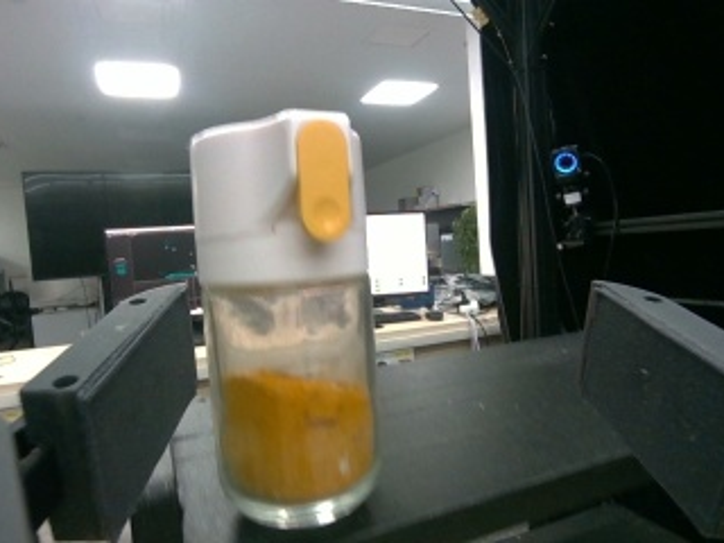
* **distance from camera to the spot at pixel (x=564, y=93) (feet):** 4.1
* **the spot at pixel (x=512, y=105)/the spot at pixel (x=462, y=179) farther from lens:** spot at pixel (x=462, y=179)
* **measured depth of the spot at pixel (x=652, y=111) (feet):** 3.6
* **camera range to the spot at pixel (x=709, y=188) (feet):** 3.3
